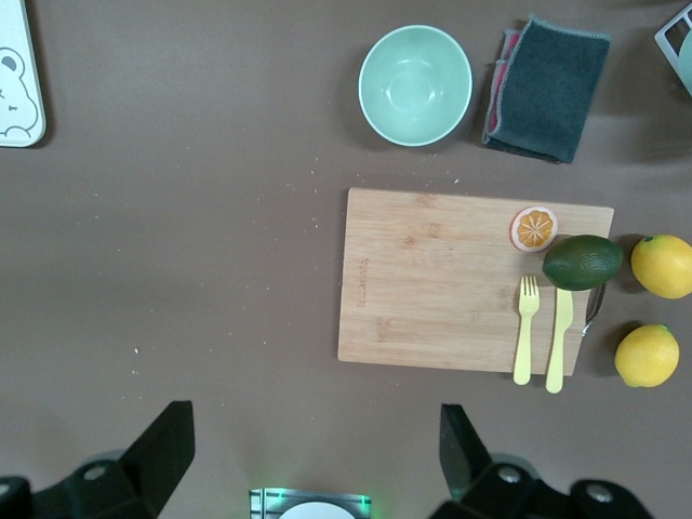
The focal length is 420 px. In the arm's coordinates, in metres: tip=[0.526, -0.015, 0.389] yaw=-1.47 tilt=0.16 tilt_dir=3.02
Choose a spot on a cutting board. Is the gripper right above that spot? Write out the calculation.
Cutting board: pixel (434, 265)
Going straight down, the gripper lands at: (347, 229)
Error right in the picture ≈ 0.111 m
Error up in the picture ≈ -0.046 m
Picture right, in the arm's axes = (cos(yaw), sin(yaw)) = (cos(-1.47), sin(-1.47)) = (0.101, -0.995)
Picture up, in the arm's axes = (-sin(yaw), cos(yaw)) = (0.995, 0.101)
Move = error right × picture right + error up × picture up = 0.111 × (0.101, -0.995) + (-0.046) × (0.995, 0.101) = (-0.035, -0.115) m
Goal = tip + move = (0.526, -0.015) + (-0.035, -0.115) = (0.491, -0.130) m
Distance to move = √((-0.035)² + (-0.115)²) = 0.120 m
Lined up (within 0.02 m)? 0.120 ≥ 0.02, so no
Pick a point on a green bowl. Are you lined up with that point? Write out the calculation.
Green bowl: pixel (414, 81)
Going straight down, the gripper lands at: (347, 229)
Error right in the picture ≈ 0.079 m
Error up in the picture ≈ 0.173 m
Picture right, in the arm's axes = (cos(yaw), sin(yaw)) = (cos(-1.47), sin(-1.47)) = (0.101, -0.995)
Picture up, in the arm's axes = (-sin(yaw), cos(yaw)) = (0.995, 0.101)
Move = error right × picture right + error up × picture up = 0.079 × (0.101, -0.995) + 0.173 × (0.995, 0.101) = (0.180, -0.061) m
Goal = tip + move = (0.526, -0.015) + (0.180, -0.061) = (0.706, -0.076) m
Distance to move = √(0.180² + (-0.061)²) = 0.190 m
Lined up (within 0.02 m)? 0.190 ≥ 0.02, so no
